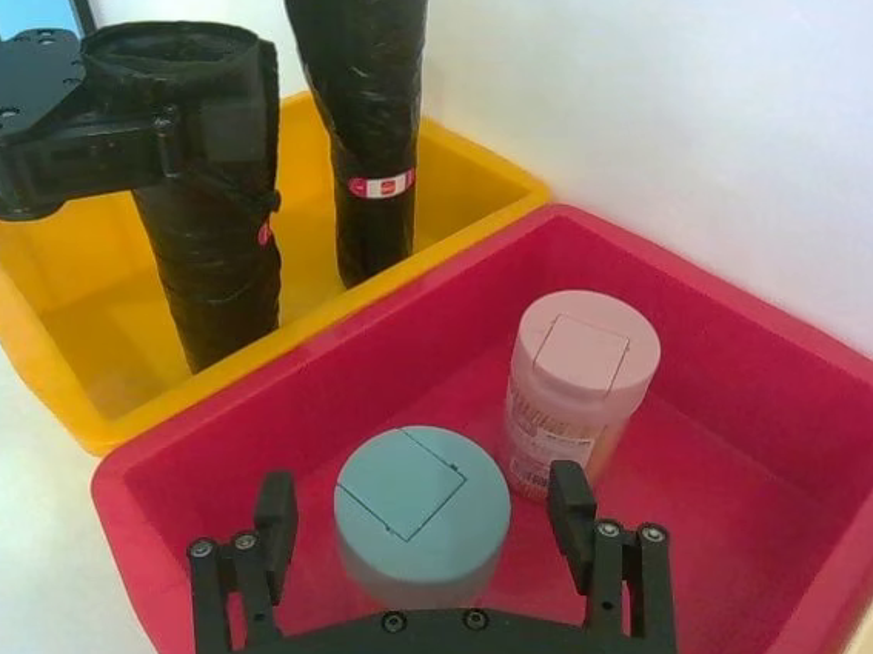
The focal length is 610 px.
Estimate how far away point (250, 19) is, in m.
0.443
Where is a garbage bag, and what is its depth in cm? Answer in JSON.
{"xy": [217, 271], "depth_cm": 22.6}
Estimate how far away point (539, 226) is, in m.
0.282
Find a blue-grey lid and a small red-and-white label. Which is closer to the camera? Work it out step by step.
Blue-grey lid: pixel (418, 545), depth: about 15.5 cm
Small red-and-white label: pixel (379, 185), depth: about 28.6 cm
Comparison: 15.5 < 28.6
Answer: blue-grey lid
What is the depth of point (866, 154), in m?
0.205
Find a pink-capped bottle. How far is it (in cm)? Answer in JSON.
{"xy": [579, 380], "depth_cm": 19.8}
